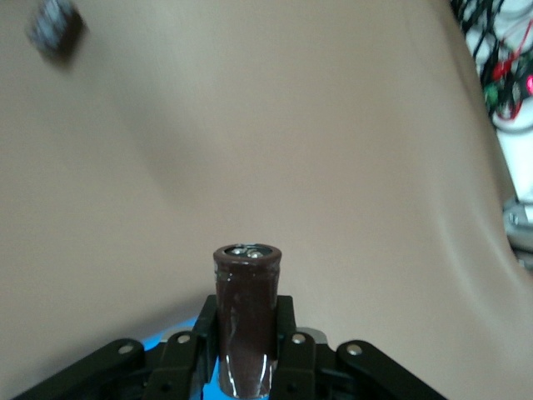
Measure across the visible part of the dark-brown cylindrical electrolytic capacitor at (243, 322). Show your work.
Physical size ≈ 2.4 cm
Opposite edges: (219, 322), (276, 322)
Apparent size = 276 - 219 = 57 px
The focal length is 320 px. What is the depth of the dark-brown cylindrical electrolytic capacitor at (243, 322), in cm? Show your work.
Depth = focal length · physical size / apparent size = 320 · 2.4 / 57 = 13.5 cm
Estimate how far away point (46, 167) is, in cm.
31.6
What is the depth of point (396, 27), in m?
0.358
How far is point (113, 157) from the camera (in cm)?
32.4
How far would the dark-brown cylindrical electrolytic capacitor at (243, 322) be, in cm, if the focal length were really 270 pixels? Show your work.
Depth = focal length · physical size / apparent size = 270 · 2.4 / 57 = 11.4 cm
